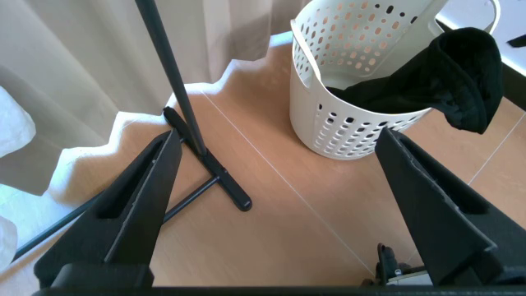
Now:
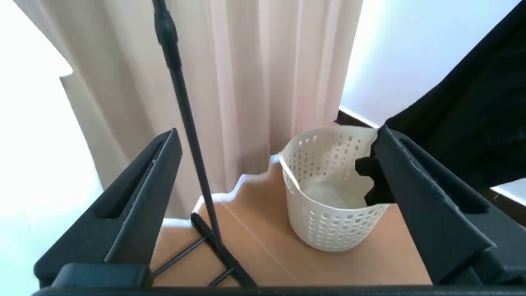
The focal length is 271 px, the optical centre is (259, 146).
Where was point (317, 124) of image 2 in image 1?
out of view
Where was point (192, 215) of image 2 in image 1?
[165, 110]
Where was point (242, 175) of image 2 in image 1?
[232, 60]
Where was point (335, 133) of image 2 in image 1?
[370, 1]
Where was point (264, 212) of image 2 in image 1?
[258, 109]
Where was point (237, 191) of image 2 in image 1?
[225, 80]
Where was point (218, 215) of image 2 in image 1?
[200, 109]
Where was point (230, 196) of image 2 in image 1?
[216, 86]
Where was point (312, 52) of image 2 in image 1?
out of view
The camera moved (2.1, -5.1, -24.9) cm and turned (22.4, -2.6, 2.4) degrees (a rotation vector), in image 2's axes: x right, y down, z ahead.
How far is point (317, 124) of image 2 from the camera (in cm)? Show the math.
Same point in image 1: out of view, so can't triangulate
Depth ≈ 139.3 cm
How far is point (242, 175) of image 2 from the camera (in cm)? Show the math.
Same point in image 1: (232, 60)
Lens distortion: small
With the camera's turn undone = (232, 60) rotated by (-22.4, 2.6, -2.4) degrees = (244, 170)
Parallax in y = 170 - 175 = -5 px, too small to triangulate
Depth ≈ 124.3 cm
